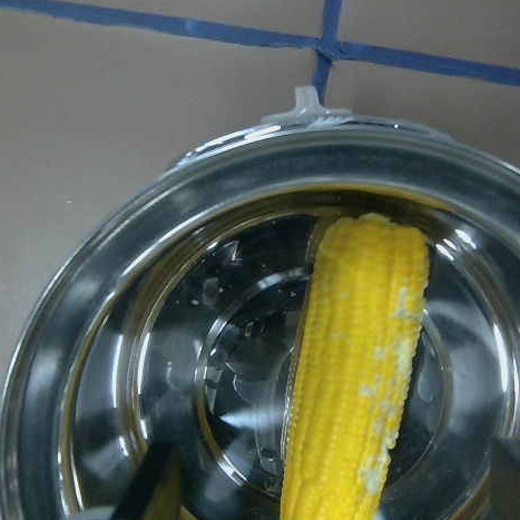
Which of the lid or the corn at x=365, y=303 is nearest the gripper's fingertips?
=> The corn.
